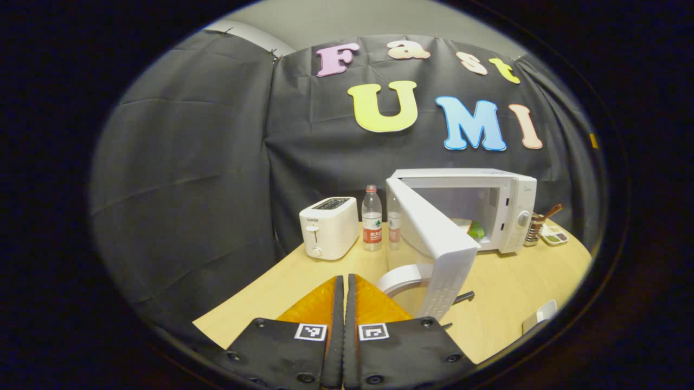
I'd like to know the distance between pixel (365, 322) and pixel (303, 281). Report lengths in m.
0.420 m

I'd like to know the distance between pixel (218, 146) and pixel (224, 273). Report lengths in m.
0.666 m

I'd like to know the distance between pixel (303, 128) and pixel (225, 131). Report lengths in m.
0.410 m

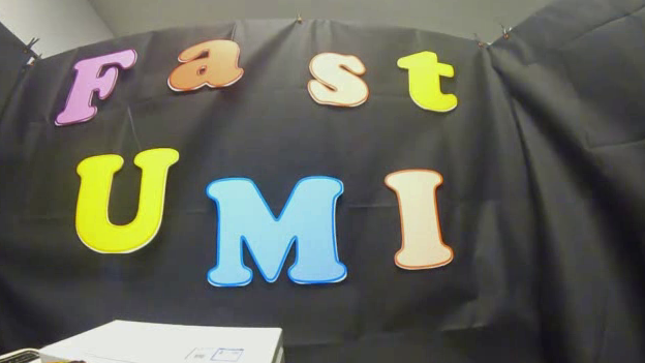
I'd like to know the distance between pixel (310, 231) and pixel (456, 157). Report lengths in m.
0.490 m

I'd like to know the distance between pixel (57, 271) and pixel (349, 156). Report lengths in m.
0.914 m

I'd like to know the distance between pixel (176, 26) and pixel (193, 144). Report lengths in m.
0.594 m

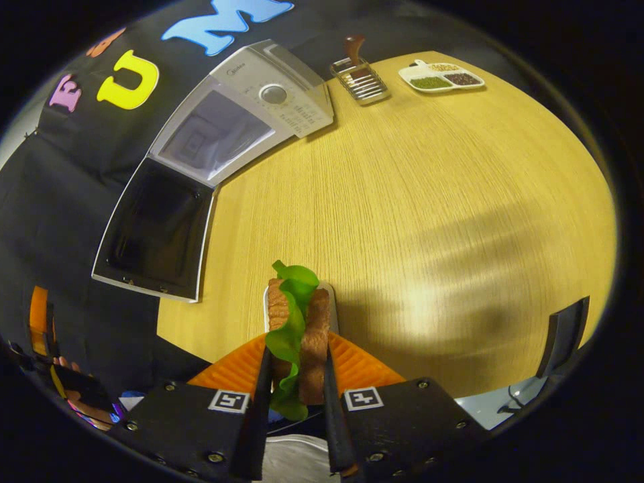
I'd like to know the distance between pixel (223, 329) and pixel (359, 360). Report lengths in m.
0.299 m

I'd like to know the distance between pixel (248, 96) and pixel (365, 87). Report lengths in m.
0.200 m

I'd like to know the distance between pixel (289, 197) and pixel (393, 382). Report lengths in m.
0.314 m

